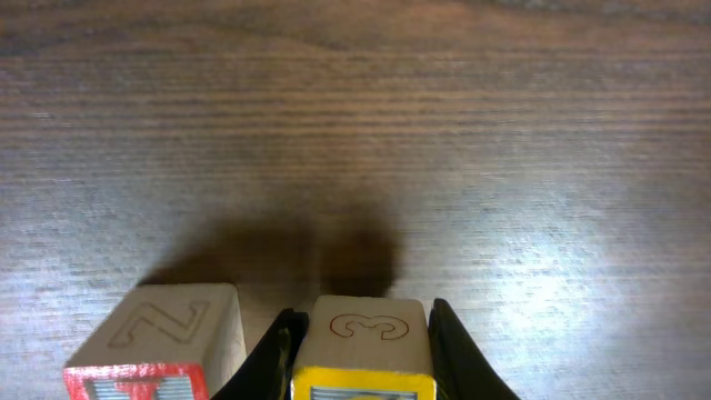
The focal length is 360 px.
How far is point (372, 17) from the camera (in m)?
0.083
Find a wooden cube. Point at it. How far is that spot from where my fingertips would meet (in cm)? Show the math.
Where the fingertips would meet: at (353, 328), depth ≈ 9.5 cm
Wooden cube: at (363, 357), depth ≈ 7.9 cm
Ahead = object depth - fingertip depth = 7.9 - 9.5 = -1.6 cm
Right of the fingertips ≈ 0.3 cm
Down from the fingertips ≈ 0.1 cm
Straight-line distance = sqrt(ahead^2 + right^2 + down^2) = sqrt((-1.6)^2 + 0.3^2 + 0.1^2) = 1.6 cm
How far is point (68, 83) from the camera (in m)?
0.085
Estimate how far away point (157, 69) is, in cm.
8.5
